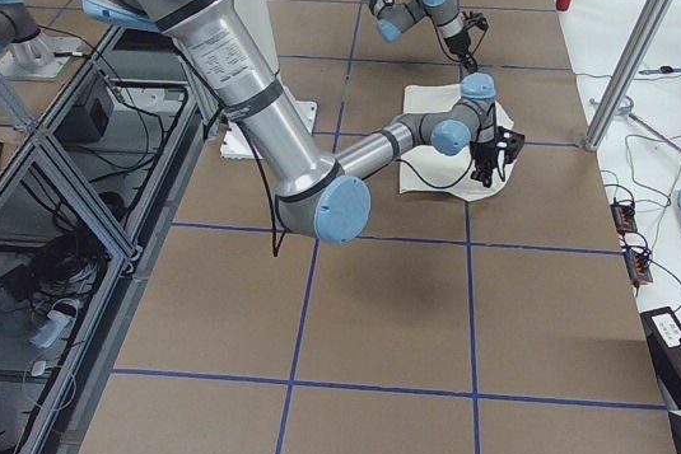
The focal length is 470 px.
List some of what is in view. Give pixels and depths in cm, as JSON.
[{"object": "green strap wristwatch", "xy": [662, 69], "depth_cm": 186.6}, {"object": "grabber reach tool", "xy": [626, 106], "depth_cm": 171.3}]
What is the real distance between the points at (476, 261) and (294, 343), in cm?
50.0
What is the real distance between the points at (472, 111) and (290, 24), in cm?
116.3
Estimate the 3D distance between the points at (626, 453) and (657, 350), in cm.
28.6
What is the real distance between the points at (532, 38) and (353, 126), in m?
0.828
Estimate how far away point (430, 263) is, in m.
1.205
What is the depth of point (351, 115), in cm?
154.2
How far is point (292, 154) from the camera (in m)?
0.721
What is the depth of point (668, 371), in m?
1.089
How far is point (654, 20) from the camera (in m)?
1.095
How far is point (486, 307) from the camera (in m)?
1.132
